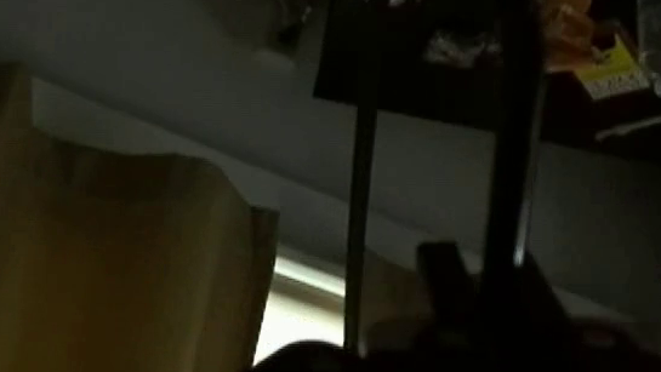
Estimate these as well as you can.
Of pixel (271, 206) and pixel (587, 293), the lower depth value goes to pixel (271, 206).
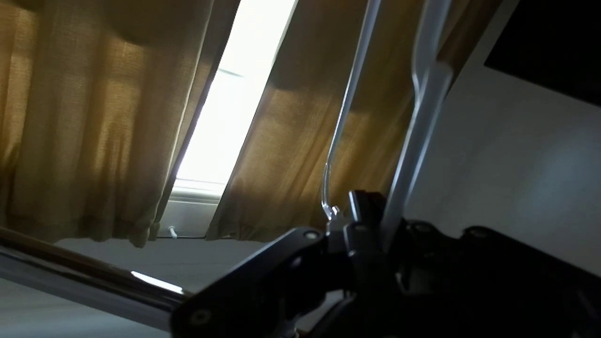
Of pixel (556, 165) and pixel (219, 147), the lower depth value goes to pixel (219, 147).
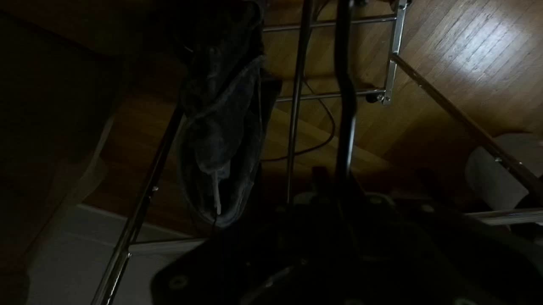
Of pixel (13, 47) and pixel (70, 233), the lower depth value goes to pixel (13, 47).
